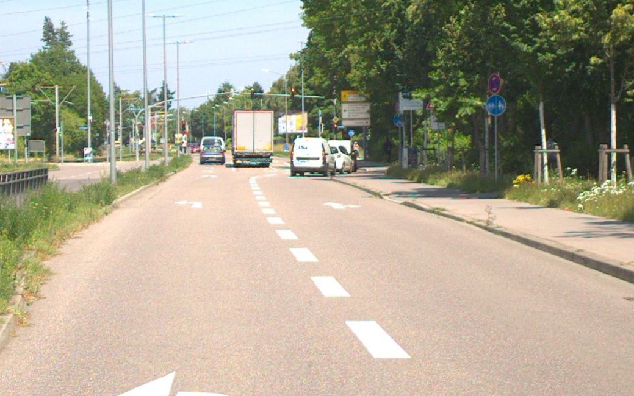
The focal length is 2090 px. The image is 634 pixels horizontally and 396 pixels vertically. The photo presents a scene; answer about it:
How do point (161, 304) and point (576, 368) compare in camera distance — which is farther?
point (161, 304)

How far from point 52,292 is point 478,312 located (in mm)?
4103

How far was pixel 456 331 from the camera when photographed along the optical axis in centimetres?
1730

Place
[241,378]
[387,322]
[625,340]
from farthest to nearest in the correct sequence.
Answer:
[387,322], [625,340], [241,378]

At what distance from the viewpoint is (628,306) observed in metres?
20.2

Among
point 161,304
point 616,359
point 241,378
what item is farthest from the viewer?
point 161,304

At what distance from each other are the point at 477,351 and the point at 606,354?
36.8 inches

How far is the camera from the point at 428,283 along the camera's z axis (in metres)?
23.1

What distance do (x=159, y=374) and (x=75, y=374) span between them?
1.81 ft

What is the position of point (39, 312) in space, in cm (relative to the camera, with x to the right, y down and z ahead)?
(-230, 94, 1724)

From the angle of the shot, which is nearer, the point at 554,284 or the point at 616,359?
the point at 616,359

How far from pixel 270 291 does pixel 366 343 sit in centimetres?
540

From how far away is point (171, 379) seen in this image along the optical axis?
13.4 m

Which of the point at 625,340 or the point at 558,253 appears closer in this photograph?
the point at 625,340

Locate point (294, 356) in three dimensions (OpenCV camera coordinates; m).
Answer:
(-0.16, 1.13, 15.09)

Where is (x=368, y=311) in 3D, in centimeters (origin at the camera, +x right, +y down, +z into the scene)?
(47, 102, 1907)

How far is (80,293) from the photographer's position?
68.7 feet

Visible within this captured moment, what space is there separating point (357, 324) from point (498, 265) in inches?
351

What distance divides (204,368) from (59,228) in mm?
15536

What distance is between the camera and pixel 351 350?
15550mm

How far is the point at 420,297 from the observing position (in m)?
20.9

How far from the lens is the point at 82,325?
1738 centimetres

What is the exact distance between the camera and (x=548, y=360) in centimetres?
1488
